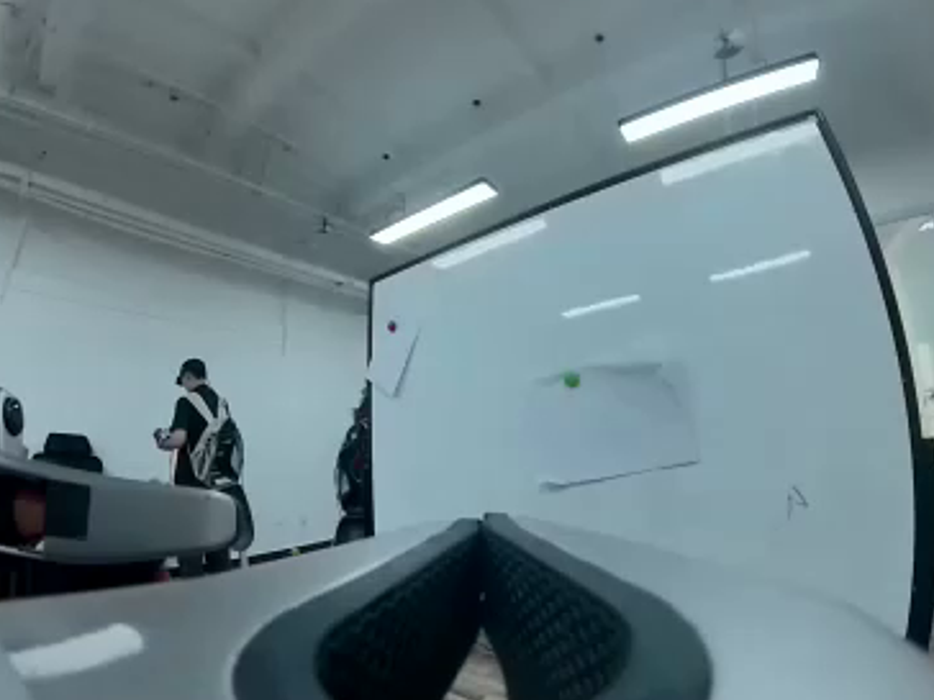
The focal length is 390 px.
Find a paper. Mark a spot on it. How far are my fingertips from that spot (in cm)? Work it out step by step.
Where the fingertips would meet: at (455, 502), depth ≈ 10.7 cm
Paper: at (599, 424), depth ≈ 68.1 cm
Ahead = object depth − fingertip depth = 68.1 − 10.7 = 57.4 cm
Right of the fingertips ≈ 22.7 cm
Down from the fingertips ≈ 13.9 cm
Distance = √(ahead² + right² + down²) = √(57.4² + 22.7² + 13.9²) = 63.3 cm
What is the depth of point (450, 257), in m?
0.97
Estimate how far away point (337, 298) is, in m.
3.92
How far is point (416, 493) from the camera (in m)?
0.90
